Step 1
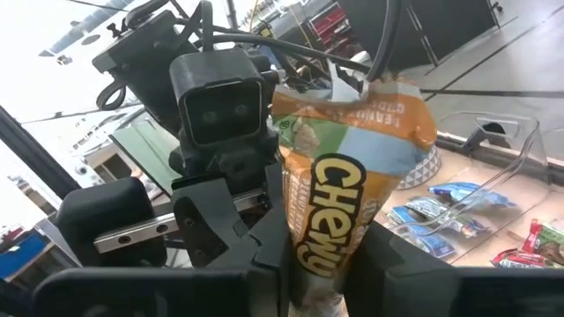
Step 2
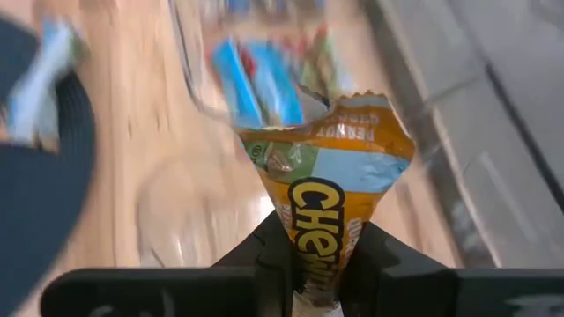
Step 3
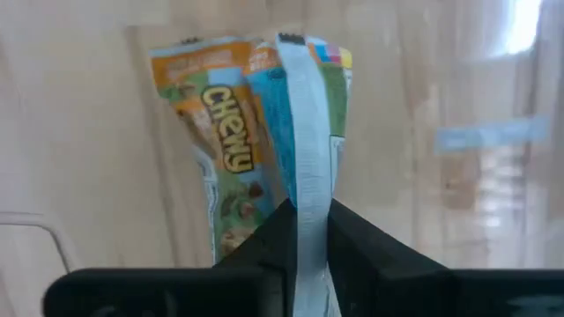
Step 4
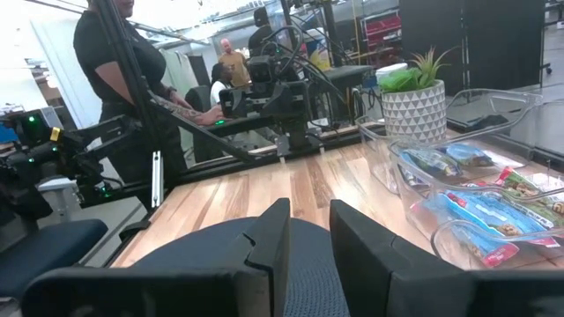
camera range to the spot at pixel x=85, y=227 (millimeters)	1421
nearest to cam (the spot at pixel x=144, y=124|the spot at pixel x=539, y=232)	spot at pixel x=539, y=232
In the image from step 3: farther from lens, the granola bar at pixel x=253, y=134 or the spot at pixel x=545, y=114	spot at pixel x=545, y=114
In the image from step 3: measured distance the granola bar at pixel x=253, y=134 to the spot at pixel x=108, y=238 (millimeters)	95
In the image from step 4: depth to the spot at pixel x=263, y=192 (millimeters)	615
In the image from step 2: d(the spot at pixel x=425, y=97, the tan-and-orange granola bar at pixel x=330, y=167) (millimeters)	356
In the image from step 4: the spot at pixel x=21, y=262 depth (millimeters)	1231
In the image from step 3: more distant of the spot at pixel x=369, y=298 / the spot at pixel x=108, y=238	spot at pixel x=108, y=238
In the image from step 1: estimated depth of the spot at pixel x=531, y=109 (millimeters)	2194
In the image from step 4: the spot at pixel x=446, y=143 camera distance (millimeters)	552
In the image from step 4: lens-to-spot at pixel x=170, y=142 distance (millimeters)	766
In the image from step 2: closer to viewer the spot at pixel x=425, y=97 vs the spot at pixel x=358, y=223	spot at pixel x=358, y=223
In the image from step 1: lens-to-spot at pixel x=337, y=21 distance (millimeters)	4074
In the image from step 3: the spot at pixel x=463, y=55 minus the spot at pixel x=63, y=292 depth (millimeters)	119
